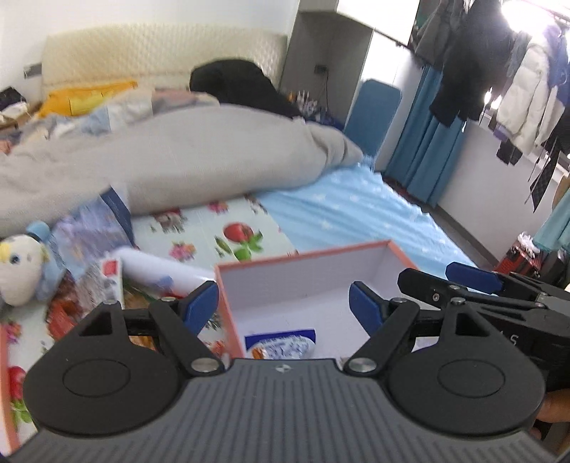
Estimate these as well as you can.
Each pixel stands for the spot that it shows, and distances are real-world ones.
If I drew a straight line from pixel (242,174) to pixel (74,275), how long would it be?
Around 47.0 cm.
Estimate how far from the lens pixel (129,49) is.
Around 123.2 cm.
how far apart pixel (166,153) and pixel (459,243)
Around 221.7 cm.
How far from the camera would you say pixel (79,104) is?
Around 103.4 cm.
For this image, determine the depth of pixel (166,153).
Around 65.5 cm.
Now find how far pixel (269,182) is from pixel (129,49).
Around 148.2 cm.
